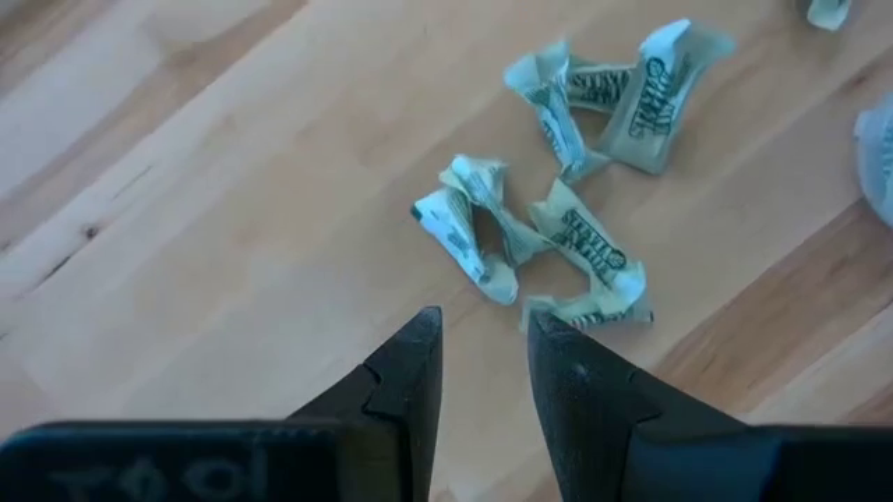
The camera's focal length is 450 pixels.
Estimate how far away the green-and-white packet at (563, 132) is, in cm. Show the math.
True size: about 5.3 cm
Endpoints: (533, 55), (580, 176)
Size in the image = sqrt((580 - 533)^2 + (176 - 55)^2) = 130 px
Distance from the camera = focal length * true size / size in the image = 450 * 5.3 / 130 = 18.3 cm
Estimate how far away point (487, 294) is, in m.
0.20
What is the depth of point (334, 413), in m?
0.06
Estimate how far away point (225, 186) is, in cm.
20.5
